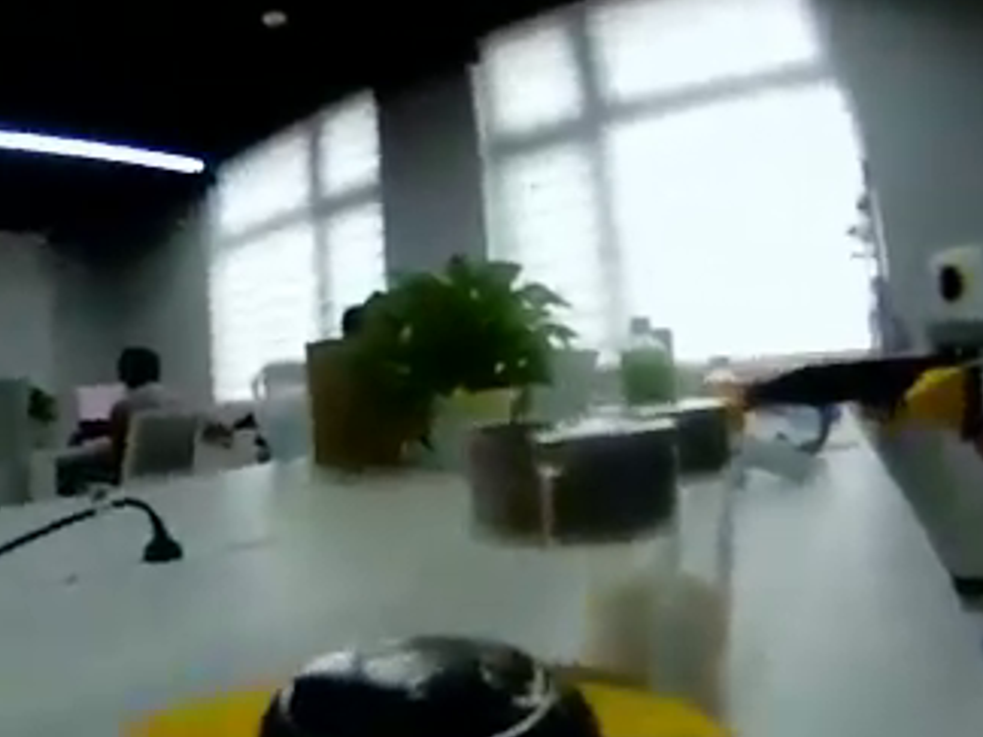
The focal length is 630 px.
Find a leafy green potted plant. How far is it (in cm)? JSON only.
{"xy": [459, 341], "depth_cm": 105.2}
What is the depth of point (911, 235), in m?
1.818
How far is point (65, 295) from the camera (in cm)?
475.1
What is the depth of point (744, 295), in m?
2.261
